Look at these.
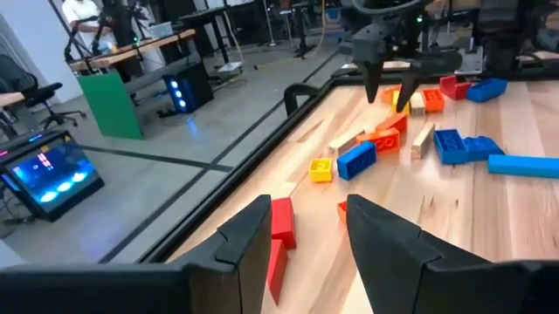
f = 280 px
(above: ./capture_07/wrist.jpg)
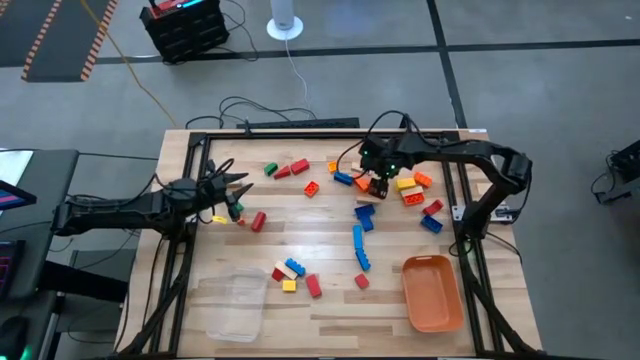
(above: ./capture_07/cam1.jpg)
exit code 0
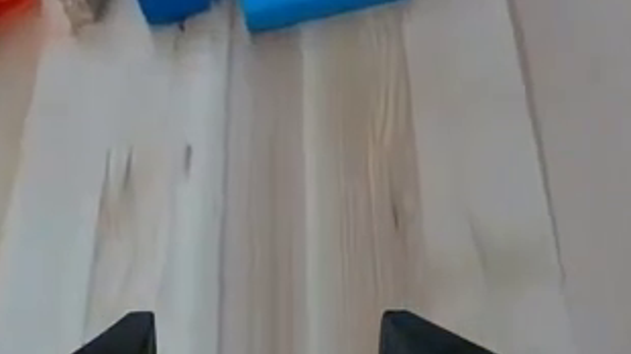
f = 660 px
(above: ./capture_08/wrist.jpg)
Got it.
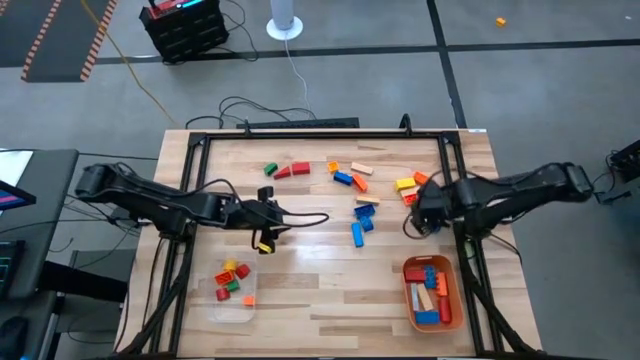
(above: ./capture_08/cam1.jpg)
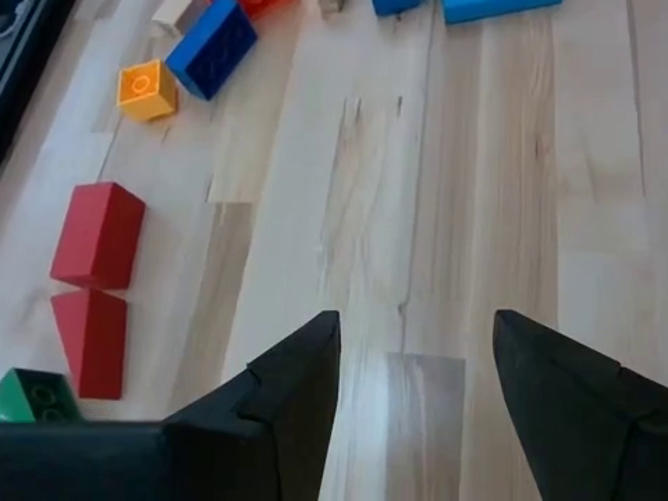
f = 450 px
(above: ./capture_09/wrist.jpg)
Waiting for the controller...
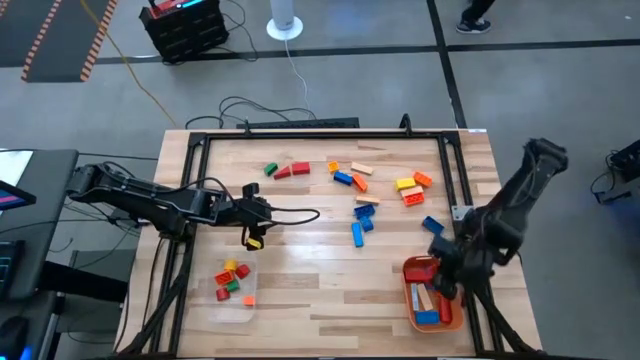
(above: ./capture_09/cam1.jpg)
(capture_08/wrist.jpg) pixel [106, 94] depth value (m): 0.30
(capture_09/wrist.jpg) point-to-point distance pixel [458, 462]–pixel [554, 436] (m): 0.15
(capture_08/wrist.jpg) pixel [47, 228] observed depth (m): 0.27
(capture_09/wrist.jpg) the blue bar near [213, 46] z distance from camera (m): 0.32
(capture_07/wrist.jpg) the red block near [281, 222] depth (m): 0.34
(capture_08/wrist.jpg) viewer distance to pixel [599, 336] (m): 0.23
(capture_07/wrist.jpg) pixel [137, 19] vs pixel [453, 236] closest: pixel [453, 236]
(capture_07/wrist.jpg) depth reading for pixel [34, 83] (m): 3.61
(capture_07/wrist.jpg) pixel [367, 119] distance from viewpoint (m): 0.57
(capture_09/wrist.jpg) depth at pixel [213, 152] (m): 0.32
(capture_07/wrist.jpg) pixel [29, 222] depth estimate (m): 2.29
